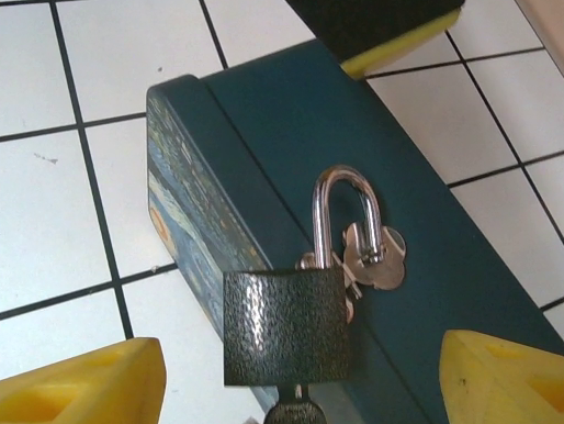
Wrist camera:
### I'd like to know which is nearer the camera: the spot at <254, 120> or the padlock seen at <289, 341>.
padlock seen at <289, 341>

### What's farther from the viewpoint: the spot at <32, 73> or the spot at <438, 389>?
spot at <32, 73>

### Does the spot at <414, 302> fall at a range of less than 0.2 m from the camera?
yes

